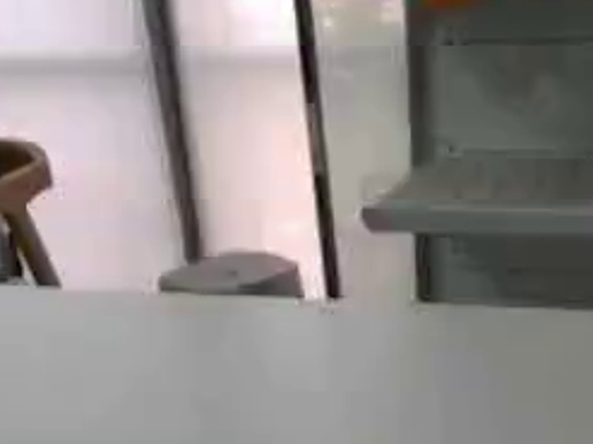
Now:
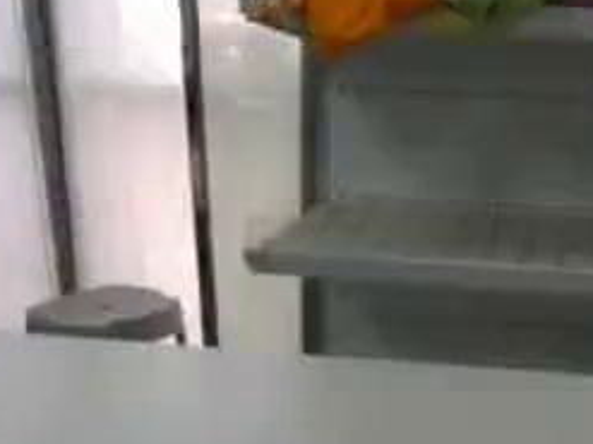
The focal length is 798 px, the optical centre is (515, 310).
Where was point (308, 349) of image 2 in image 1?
[423, 300]
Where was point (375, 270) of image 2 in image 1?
[491, 223]
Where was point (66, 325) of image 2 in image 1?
[193, 289]
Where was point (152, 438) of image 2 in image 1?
[295, 389]
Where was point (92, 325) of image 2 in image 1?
[217, 288]
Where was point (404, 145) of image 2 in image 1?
[513, 97]
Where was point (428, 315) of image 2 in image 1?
[542, 269]
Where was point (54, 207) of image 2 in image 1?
[180, 179]
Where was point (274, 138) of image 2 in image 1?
[384, 98]
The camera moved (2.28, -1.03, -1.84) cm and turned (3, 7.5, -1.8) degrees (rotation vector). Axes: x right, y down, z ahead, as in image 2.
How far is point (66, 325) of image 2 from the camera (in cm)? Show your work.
Same point in image 1: (193, 289)
Lens distortion: small
Corrected for the turn = (193, 289) rotated by (-3, -7.5, 1.8) degrees = (64, 318)
Disparity in y = 318 - 325 = -7 px, too small to triangulate
Depth ≈ 155.8 cm
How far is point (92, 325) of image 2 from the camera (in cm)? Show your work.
Same point in image 1: (217, 288)
Lens distortion: small
Corrected for the turn = (217, 288) rotated by (-3, -7.5, 1.8) degrees = (91, 318)
Disparity in y = 318 - 325 = -7 px, too small to triangulate
Depth ≈ 155.6 cm
